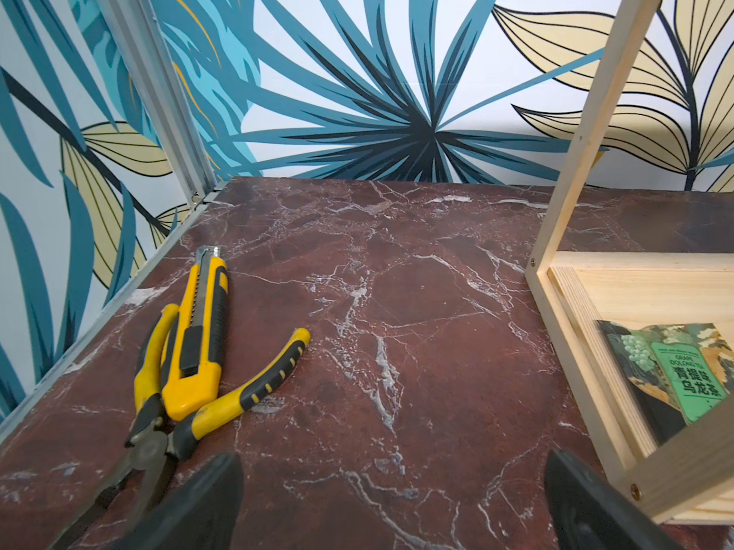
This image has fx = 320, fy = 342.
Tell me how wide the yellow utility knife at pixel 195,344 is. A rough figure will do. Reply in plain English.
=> About 37 millimeters, judging by the image.
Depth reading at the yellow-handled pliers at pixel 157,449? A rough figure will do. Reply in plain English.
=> About 173 millimeters from the camera.
